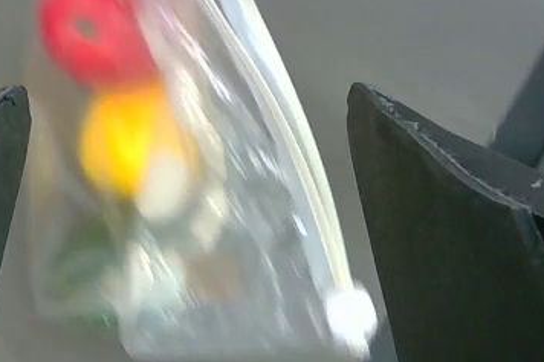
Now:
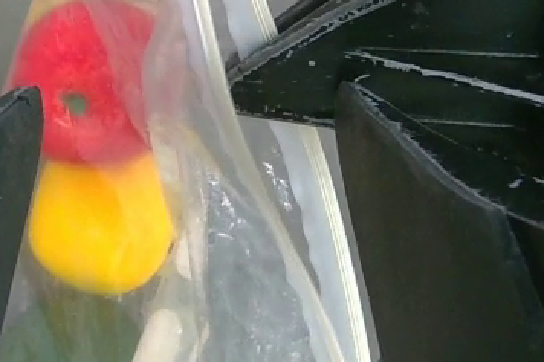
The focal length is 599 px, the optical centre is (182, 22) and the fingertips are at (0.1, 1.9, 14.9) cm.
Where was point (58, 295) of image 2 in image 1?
[111, 209]
